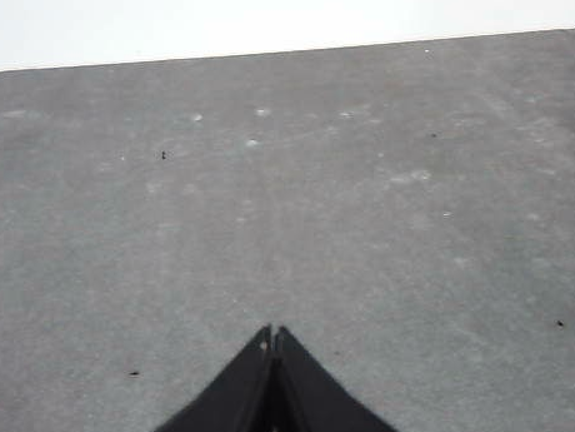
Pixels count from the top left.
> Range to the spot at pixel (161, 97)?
About 59.4 centimeters.
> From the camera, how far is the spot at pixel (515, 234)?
About 36.3 centimeters.
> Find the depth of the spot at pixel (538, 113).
About 52.5 centimeters.
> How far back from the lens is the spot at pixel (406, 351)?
About 28.0 centimeters.
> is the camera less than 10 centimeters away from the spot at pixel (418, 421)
No.
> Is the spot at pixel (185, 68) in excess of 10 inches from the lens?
Yes.
